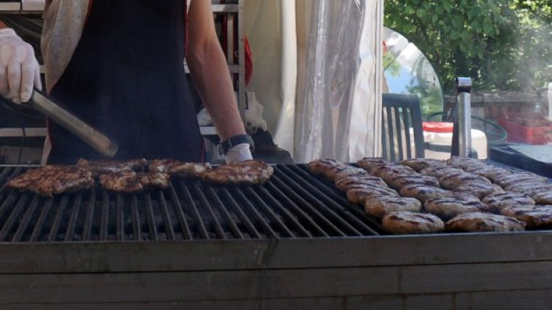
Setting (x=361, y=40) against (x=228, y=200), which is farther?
(x=361, y=40)

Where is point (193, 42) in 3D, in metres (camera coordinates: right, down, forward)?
(-0.43, -0.59, 3.59)

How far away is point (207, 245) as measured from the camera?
1.87 metres

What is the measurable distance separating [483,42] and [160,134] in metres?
8.71

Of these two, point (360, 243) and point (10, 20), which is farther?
point (10, 20)

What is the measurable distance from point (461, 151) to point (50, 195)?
2349 millimetres

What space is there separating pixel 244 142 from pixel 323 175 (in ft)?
2.00

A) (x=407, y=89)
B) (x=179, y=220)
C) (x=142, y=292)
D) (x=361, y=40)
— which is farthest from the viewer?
(x=407, y=89)

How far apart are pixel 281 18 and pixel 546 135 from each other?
5.07m

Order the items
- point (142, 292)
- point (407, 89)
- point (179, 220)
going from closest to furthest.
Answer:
1. point (142, 292)
2. point (179, 220)
3. point (407, 89)

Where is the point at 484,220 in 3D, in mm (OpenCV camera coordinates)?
(643, 203, 2123)

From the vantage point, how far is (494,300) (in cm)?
203

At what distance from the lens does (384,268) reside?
196cm

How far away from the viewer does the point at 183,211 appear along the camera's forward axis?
2396 mm

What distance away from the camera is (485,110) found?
10281 mm

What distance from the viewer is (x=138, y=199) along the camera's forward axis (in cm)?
255

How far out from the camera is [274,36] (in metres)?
5.20

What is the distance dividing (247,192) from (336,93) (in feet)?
6.89

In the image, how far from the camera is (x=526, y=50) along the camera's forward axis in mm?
11250

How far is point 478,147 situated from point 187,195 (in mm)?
3958

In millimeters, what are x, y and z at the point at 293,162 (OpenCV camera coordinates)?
(125, 53, 5020)

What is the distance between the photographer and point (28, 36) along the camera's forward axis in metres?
5.07

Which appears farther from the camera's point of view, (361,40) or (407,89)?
(407,89)
